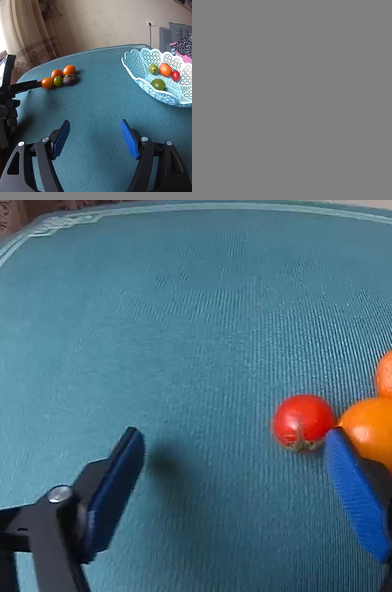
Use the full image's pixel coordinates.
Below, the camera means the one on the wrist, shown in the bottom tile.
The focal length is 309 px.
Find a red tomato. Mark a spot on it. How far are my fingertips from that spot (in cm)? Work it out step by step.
Where the fingertips would meet: at (232, 433), depth ~ 13.1 cm
Red tomato: at (302, 422), depth ~ 12.2 cm
Forward = object depth - fingertip depth = 12.2 - 13.1 = -0.9 cm
Right of the fingertips ~ 2.8 cm
Down from the fingertips ~ -0.7 cm
Total distance = sqrt(forward**2 + right**2 + down**2) = sqrt((-0.9)**2 + 2.8**2 + (-0.7)**2) = 3.0 cm
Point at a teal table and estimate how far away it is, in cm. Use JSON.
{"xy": [186, 326], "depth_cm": 18.1}
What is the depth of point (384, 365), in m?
0.13
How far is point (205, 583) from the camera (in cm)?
9.4
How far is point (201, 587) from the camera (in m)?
0.09
